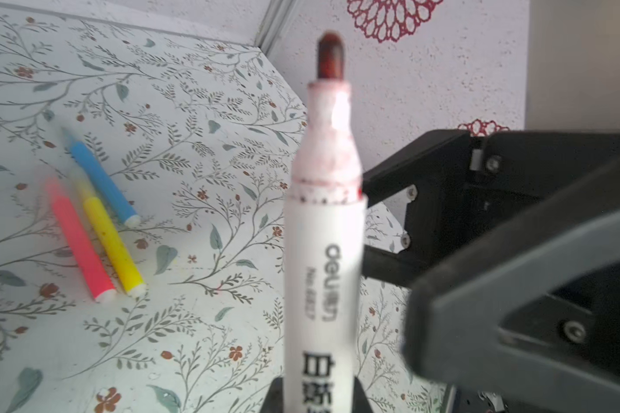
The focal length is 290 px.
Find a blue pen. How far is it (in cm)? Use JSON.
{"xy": [80, 153], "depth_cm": 29.5}
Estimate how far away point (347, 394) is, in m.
0.065
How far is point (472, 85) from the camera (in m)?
0.537
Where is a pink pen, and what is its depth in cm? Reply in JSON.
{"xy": [98, 280], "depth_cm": 24.6}
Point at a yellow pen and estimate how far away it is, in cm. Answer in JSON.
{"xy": [130, 277], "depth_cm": 26.2}
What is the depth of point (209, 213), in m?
0.362
